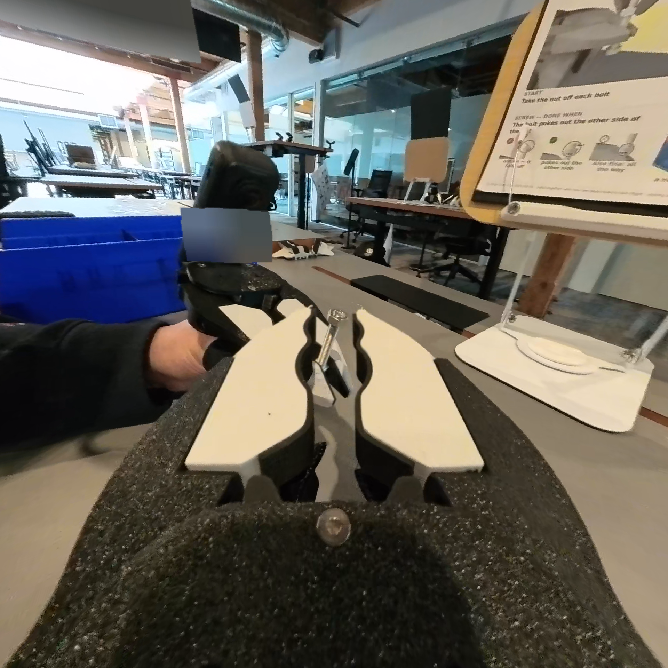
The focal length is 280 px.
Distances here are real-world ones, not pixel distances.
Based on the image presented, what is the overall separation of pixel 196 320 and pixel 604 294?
3926mm

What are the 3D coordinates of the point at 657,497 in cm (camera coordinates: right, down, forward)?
(22.7, 11.5, 19.6)

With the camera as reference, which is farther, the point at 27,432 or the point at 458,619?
the point at 27,432

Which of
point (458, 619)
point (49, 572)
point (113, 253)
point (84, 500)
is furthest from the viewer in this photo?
point (113, 253)

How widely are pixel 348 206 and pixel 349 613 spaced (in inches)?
165.86

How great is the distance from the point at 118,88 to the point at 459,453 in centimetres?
763.8

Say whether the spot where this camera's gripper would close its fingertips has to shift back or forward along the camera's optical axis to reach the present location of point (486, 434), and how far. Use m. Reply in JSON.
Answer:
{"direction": "back", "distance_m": 0.074}

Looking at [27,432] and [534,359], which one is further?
[534,359]

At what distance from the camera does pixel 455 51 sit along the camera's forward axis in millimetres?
3451

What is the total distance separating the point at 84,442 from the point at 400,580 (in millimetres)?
257

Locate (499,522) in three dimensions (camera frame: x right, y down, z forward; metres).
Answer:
(0.031, 0.035, 0.053)

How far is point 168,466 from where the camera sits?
6.2 centimetres

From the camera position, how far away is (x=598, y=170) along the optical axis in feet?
0.904

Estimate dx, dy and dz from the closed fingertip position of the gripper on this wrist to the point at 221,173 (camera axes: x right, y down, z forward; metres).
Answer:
(-0.069, -0.089, 0.029)

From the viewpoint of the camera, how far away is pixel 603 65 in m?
0.272

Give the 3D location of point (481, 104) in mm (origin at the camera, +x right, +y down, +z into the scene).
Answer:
(1762, -2743, 3351)

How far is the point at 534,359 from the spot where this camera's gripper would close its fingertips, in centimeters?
31.8

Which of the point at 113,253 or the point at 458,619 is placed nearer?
the point at 458,619

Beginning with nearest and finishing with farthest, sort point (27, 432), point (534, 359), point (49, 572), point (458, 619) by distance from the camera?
point (458, 619)
point (49, 572)
point (27, 432)
point (534, 359)

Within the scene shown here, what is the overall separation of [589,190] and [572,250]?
2.198 m

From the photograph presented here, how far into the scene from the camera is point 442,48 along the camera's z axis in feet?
11.373

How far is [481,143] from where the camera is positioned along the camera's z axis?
0.344 meters

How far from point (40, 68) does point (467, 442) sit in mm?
7463

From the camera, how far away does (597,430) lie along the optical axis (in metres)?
0.251

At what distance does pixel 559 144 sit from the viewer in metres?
0.295

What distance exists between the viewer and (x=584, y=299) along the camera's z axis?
2704 mm

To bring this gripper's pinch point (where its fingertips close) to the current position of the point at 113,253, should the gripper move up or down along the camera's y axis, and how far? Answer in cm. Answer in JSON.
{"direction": "up", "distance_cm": 8.1}
